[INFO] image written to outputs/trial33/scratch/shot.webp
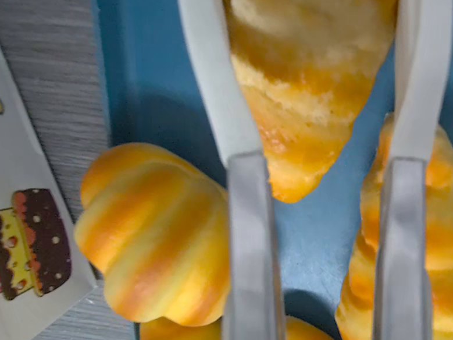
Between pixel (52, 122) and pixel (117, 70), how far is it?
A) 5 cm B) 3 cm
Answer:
A
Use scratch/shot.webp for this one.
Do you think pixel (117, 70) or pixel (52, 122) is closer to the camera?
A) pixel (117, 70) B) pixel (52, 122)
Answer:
A
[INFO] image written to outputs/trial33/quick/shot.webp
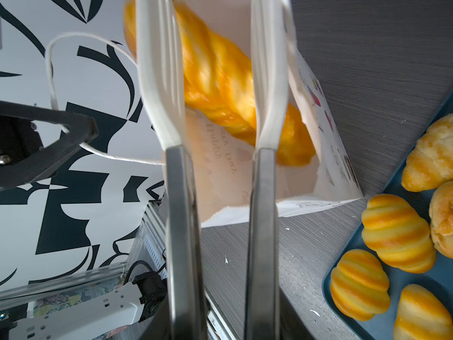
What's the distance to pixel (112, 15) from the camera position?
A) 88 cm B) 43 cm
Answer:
B
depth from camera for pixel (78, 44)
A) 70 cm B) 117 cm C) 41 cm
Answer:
C
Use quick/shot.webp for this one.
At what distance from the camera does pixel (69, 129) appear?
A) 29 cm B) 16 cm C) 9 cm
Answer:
B
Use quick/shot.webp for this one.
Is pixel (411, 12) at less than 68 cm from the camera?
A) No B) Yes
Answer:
B
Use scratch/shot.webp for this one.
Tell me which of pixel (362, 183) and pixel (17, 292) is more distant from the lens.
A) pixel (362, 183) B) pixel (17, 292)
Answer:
B
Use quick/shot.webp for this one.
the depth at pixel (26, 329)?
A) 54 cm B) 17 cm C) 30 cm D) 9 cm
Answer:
C
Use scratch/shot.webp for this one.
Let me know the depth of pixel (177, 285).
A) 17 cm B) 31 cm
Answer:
A
